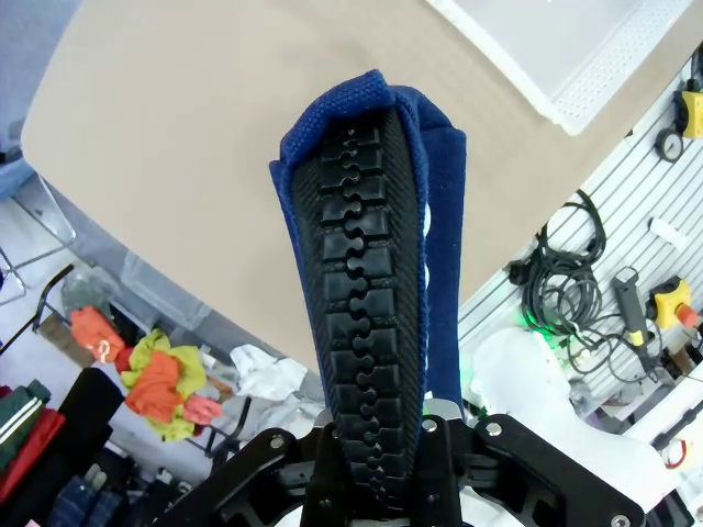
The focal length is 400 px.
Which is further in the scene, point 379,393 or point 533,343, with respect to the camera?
point 533,343

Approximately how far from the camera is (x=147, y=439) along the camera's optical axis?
1953mm

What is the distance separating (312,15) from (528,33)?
224 millimetres

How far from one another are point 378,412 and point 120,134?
0.445 metres

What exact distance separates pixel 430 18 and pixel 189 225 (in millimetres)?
347

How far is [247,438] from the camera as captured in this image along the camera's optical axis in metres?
1.868

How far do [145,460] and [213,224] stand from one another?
2322mm

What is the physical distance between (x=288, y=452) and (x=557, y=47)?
446mm

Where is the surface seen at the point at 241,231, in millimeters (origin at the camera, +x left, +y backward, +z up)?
(127, -440, 44)

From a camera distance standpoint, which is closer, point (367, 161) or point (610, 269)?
point (367, 161)

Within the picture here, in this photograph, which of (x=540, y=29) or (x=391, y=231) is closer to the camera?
(x=391, y=231)

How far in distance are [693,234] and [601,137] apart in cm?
44.1

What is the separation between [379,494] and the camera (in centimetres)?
8.6

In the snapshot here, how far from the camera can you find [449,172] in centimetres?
14.5

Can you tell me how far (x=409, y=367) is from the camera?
8.2cm

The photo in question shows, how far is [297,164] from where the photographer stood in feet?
0.302

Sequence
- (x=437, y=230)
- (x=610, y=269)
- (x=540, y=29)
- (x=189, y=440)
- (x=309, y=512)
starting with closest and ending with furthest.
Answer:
(x=309, y=512) → (x=437, y=230) → (x=540, y=29) → (x=610, y=269) → (x=189, y=440)

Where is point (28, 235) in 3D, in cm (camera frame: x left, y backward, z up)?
(147.6, -138.2, 15.7)

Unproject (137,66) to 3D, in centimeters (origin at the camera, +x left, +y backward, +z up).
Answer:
(23.3, -35.0, 22.1)

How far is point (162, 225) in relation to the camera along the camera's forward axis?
0.434 meters

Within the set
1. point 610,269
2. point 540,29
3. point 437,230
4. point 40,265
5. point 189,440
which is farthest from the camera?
point 189,440

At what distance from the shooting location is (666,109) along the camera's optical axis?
485 mm

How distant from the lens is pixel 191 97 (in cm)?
37.0
